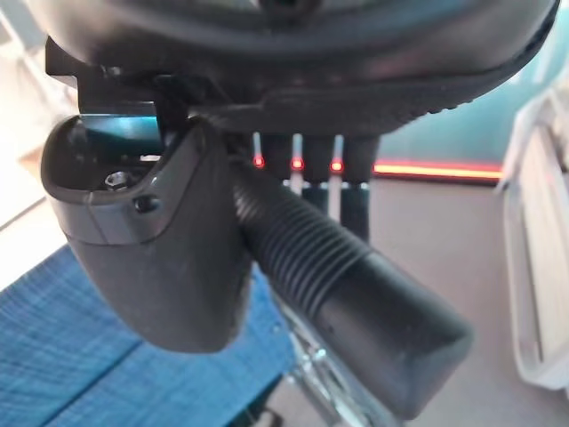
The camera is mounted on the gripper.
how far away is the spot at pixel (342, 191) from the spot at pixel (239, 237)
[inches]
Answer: About 2.0 inches.
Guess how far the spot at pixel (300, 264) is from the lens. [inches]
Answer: Roughly 2.7 inches.
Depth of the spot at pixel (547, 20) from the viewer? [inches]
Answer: Around 2.0 inches.
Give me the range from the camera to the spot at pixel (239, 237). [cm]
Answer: Its depth is about 7.9 centimetres.
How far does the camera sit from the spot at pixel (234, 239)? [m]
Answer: Roughly 0.077 metres.
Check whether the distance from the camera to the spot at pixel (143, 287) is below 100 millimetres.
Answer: yep
